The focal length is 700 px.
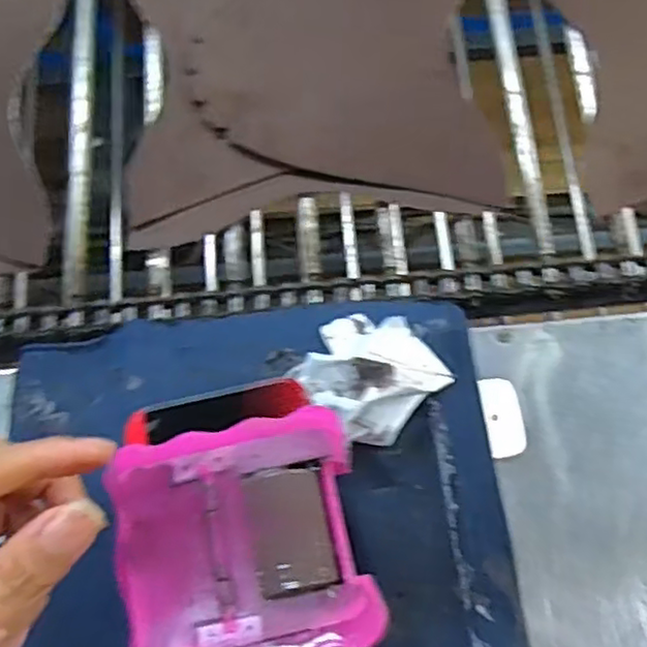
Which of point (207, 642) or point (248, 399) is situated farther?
point (248, 399)

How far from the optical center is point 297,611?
28.2 centimetres

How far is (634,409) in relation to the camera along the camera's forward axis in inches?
17.44

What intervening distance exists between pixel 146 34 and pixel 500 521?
47.6 cm

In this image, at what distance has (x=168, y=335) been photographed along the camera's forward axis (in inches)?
18.73

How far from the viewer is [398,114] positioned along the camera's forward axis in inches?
21.62

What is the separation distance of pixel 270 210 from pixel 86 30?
227 millimetres

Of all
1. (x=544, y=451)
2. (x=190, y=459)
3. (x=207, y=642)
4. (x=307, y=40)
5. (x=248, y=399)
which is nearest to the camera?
(x=207, y=642)

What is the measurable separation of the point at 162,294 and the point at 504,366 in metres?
0.25

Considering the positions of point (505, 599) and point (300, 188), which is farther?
point (300, 188)

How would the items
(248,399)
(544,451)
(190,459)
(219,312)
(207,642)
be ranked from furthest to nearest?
1. (219,312)
2. (544,451)
3. (248,399)
4. (190,459)
5. (207,642)

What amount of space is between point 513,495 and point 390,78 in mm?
336

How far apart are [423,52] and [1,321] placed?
0.38 metres

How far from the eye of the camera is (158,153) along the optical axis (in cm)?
56.0

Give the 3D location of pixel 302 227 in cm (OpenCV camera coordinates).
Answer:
(-1.5, -6.9, 53.1)

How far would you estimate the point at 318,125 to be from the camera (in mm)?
551

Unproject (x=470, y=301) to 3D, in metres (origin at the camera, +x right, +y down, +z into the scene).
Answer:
(0.107, -0.015, 0.507)

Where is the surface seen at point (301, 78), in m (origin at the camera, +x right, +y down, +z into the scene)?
(-0.017, -0.190, 0.572)

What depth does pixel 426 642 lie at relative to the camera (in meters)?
0.39

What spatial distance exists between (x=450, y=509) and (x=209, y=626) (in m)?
0.19

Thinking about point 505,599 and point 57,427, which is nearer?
point 505,599

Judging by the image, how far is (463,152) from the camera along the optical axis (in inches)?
20.83

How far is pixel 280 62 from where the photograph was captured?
577mm
